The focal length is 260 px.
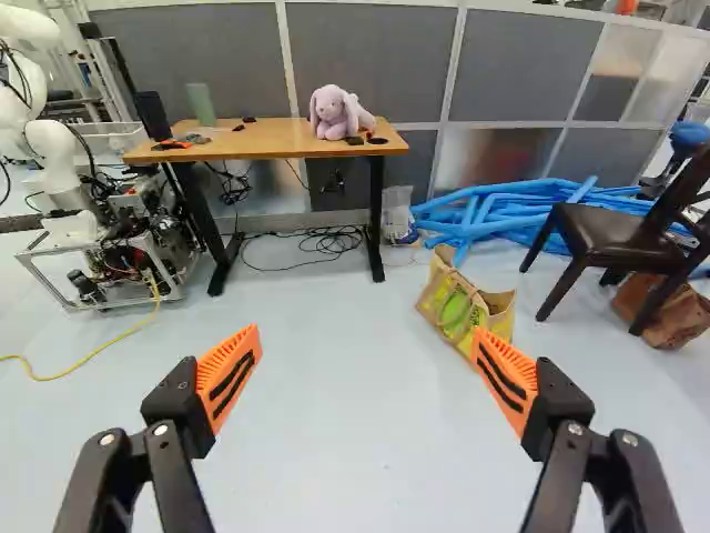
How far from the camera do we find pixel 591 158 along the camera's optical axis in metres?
1.876

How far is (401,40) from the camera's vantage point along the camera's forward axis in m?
1.256

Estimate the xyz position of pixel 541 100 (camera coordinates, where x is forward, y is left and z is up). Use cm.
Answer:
(154.6, -104.9, 104.9)

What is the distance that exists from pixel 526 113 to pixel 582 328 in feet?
4.182

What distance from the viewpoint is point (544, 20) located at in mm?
1274

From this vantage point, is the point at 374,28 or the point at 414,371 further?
the point at 374,28

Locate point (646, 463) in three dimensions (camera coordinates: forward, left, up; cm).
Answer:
(9.0, -10.0, -6.6)

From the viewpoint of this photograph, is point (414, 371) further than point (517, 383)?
Yes

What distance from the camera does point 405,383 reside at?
3.445 ft

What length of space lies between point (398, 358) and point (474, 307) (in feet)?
1.235

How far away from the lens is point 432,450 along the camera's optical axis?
2.879 feet

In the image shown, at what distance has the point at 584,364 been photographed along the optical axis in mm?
1115

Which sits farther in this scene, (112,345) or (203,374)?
(112,345)

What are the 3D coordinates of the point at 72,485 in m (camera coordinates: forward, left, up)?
(0.084, 0.098, -0.070)

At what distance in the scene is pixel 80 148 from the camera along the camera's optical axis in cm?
93.9

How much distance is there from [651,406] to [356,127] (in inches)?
62.10

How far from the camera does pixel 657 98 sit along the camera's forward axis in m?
1.655

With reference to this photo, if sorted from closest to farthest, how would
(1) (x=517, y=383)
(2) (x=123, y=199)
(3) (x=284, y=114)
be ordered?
(1) (x=517, y=383), (2) (x=123, y=199), (3) (x=284, y=114)

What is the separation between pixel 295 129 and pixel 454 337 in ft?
3.822

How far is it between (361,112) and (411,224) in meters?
0.769

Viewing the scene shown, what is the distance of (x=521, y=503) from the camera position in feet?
2.533

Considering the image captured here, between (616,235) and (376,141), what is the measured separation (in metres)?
1.050

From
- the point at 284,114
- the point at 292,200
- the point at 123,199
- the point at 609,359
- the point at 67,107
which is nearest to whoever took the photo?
the point at 123,199
